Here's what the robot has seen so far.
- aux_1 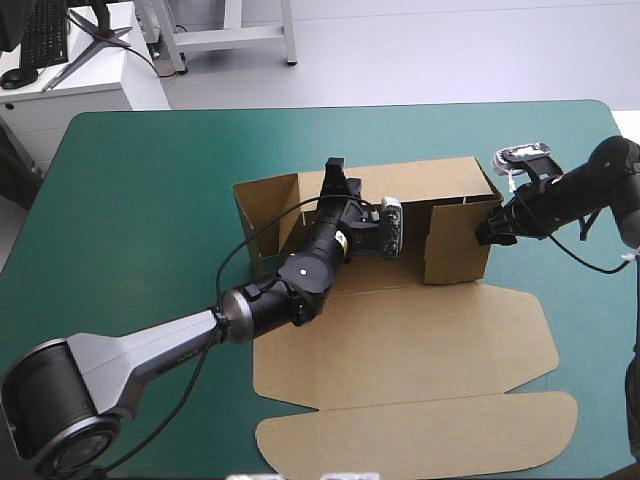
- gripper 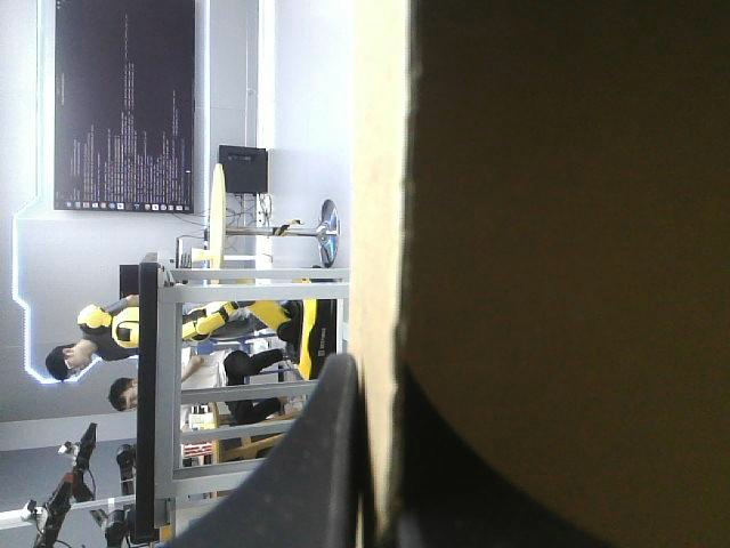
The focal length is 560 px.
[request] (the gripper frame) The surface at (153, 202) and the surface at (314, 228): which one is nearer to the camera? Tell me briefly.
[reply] The surface at (314, 228) sits closer.
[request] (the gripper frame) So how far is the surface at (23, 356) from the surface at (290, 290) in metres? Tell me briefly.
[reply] 4.48 m
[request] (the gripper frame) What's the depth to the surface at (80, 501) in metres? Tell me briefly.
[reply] Around 1.95 m.
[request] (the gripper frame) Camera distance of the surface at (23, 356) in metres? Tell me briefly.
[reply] Depth: 5.07 m.
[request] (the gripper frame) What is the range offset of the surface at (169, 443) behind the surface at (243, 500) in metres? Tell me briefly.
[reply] 1.44 m more distance.
